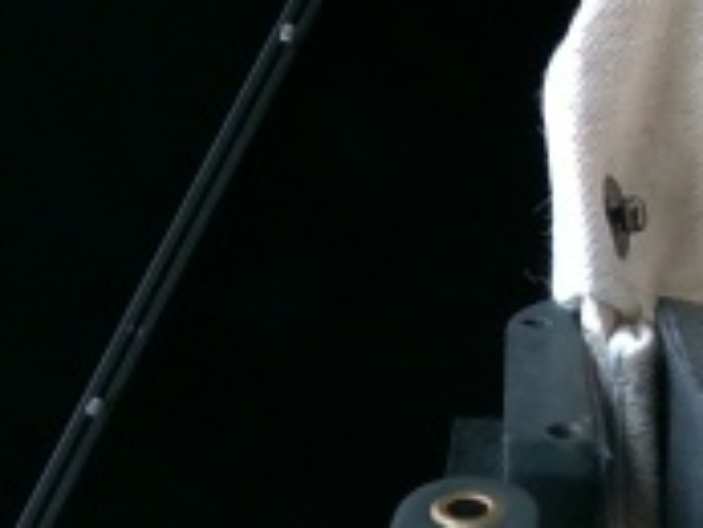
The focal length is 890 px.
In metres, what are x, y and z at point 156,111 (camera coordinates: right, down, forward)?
(-0.243, -0.197, 1.243)

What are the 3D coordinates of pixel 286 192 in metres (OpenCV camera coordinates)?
(-0.082, -0.097, 1.273)

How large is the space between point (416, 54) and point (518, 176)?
228mm

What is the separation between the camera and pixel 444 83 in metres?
1.30

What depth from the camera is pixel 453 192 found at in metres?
1.30

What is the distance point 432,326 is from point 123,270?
0.42m

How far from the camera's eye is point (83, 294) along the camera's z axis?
1.23 metres

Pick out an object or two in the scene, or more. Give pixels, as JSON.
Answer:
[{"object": "small metal snap", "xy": [623, 209]}]

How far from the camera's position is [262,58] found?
1262 mm

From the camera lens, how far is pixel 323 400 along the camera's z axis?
1.27m

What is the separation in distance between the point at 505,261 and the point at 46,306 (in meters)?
0.61

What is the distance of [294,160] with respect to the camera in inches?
50.21

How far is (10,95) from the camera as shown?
1.21 m

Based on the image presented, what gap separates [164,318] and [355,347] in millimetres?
254

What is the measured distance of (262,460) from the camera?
4.112 ft
